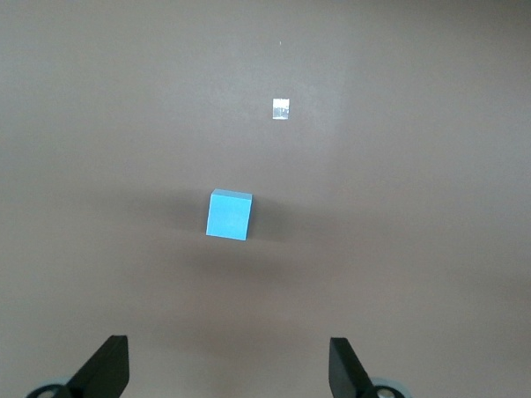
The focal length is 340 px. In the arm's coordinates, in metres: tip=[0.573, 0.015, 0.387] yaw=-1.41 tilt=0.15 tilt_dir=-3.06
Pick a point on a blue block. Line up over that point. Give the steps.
Blue block: at (230, 207)
Spot straight below the gripper: (247, 202)
Gap right in the picture: about -0.025 m
Gap up in the picture: about -0.007 m
Picture right, in the arm's axes = (cos(yaw), sin(yaw)) = (cos(-1.41), sin(-1.41)) = (0.160, -0.987)
Picture up, in the arm's axes = (-sin(yaw), cos(yaw)) = (0.987, 0.160)
Move = gap right * picture right + gap up * picture up = -0.025 * (0.160, -0.987) + (-0.007) * (0.987, 0.160) = (-0.011, 0.024) m
Target = tip + move = (0.573, 0.015) + (-0.011, 0.024) = (0.562, 0.039) m
Length of the move = sqrt((-0.011)^2 + 0.024^2) = 0.026 m
Lined up before moving (within 0.02 m)? 0.026 >= 0.02, so no
